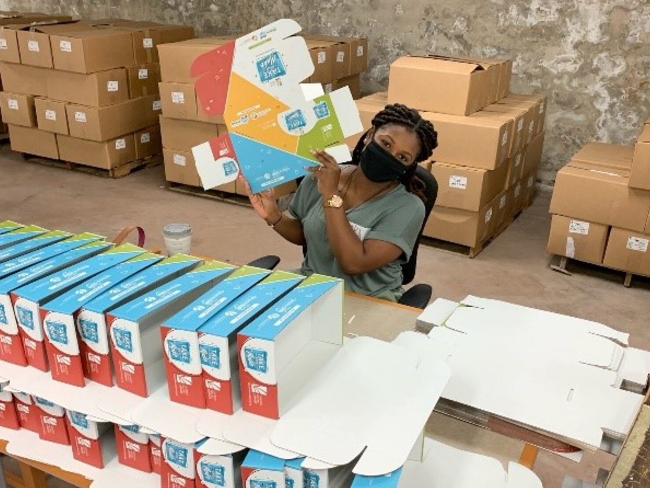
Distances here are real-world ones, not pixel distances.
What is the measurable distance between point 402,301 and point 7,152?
200 inches

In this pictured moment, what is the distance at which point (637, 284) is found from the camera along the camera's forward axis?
364cm

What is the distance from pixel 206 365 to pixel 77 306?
0.87 ft

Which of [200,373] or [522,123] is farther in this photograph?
[522,123]

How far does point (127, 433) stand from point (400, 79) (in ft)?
9.68

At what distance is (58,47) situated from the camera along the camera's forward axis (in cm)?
468

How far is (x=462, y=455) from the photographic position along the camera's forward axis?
1.20 m

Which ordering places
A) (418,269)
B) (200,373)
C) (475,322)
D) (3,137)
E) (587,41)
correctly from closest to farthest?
1. (200,373)
2. (475,322)
3. (418,269)
4. (587,41)
5. (3,137)

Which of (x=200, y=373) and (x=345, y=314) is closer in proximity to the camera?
(x=200, y=373)

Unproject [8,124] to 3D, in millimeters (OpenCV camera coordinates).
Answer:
(-2644, -1000, 5434)

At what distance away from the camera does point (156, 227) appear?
4231mm

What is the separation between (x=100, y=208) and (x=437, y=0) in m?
2.89

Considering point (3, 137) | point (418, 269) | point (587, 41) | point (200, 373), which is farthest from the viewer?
point (3, 137)

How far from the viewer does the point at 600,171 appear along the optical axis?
3588mm

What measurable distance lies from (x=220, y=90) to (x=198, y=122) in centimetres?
314

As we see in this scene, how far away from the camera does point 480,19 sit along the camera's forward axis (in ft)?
15.2

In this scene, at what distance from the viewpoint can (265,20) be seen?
5507mm

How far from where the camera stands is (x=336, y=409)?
110cm

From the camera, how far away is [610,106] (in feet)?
14.6

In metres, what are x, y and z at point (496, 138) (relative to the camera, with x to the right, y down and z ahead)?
(0.94, -0.58, 3.45)

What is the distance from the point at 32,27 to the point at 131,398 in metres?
4.56

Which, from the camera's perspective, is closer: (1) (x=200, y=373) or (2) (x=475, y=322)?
(1) (x=200, y=373)

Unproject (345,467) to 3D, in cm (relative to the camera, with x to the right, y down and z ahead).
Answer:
(3, 37, 107)
